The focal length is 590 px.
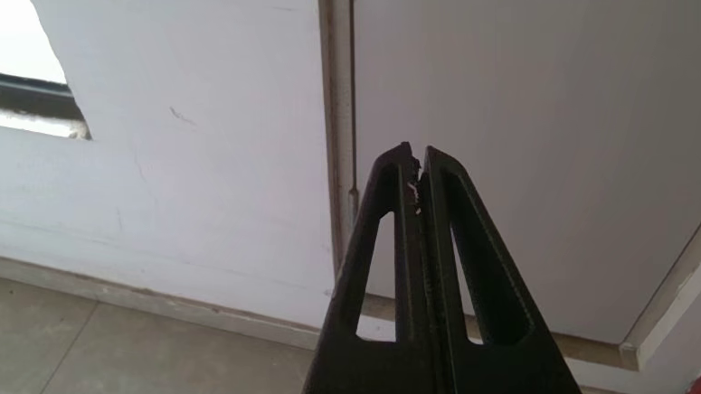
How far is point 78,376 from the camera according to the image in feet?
4.079

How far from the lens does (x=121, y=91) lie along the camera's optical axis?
0.855 m

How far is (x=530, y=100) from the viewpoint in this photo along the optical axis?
0.721 metres

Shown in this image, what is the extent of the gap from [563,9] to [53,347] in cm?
121.7

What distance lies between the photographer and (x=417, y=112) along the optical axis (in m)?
0.781

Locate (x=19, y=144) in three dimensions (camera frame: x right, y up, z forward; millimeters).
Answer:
(-566, 91, 1015)

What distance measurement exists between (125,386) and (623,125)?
1.065m

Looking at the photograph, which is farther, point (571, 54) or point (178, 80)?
point (178, 80)

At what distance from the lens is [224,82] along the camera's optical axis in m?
0.791

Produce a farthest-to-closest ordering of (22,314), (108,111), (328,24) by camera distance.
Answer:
(22,314), (108,111), (328,24)

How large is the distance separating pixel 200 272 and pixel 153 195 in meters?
0.221

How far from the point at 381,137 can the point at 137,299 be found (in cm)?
76.6

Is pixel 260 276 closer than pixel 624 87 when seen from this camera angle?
No

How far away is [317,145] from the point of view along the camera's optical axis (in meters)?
0.833

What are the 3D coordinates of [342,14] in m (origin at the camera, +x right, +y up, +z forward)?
(-0.009, 0.219, 0.700)

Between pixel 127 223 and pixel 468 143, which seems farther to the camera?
pixel 127 223

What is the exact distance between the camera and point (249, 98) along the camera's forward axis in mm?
802

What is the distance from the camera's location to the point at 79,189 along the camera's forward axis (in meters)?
1.070

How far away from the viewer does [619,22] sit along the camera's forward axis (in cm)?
62.0

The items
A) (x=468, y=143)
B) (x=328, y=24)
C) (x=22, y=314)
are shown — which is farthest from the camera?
(x=22, y=314)

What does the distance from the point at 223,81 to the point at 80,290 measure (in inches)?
31.54

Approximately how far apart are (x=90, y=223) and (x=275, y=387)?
491mm

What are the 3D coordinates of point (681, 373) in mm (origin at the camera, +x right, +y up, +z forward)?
(576, -307, 1004)
